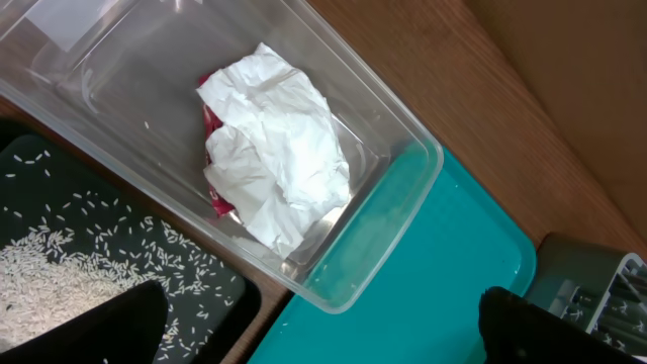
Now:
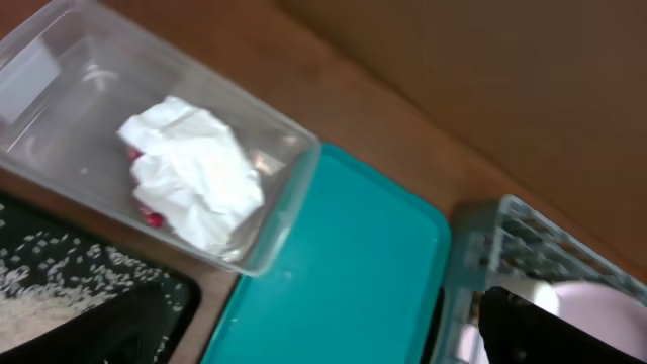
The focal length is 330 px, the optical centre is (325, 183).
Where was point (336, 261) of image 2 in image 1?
[406, 278]
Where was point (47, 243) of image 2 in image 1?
[95, 205]
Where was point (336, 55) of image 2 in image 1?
[470, 19]
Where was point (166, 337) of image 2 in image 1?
[210, 330]
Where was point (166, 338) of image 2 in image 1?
[210, 331]
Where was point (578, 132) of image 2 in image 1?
out of view
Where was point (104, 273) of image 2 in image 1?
[155, 251]
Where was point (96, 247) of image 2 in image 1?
[149, 219]
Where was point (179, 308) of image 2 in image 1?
[230, 302]
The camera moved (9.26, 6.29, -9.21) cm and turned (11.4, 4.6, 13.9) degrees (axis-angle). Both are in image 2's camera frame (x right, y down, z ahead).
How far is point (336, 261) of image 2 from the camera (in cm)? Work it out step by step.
Match in image 1: (406, 278)
Lens distortion: small
Without the rotation = (406, 278) rotated by (-11.4, -4.6, -13.9) degrees = (413, 330)
Disparity in x = 413 − 336 = 77 px
Pixels from centre = 413 − 325 = 88 px
Depth = (focal length × move right − pixels from centre × move ahead) ÷ disparity = (330 × 9.26 − 88 × (-9.21)) ÷ 77 = (3055.8 − (-810.48)) ÷ 77 = 3866.28 ÷ 77 = 50.2 cm
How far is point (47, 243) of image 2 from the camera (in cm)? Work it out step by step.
Match in image 1: (95, 205)
Lens distortion: small
Without the rotation = (95, 205) rotated by (-11.4, -4.6, -13.9) degrees = (62, 342)
Disparity in y = 342 − 243 = 99 px
Pixels from centre = 342 − 183 = 159 px
Depth = (focal length × move down − pixels from centre × move ahead) ÷ disparity = (330 × 6.29 − 159 × (-9.21)) ÷ 99 = (2075.7 − (-1464.39)) ÷ 99 = 3540.09 ÷ 99 = 35.8 cm
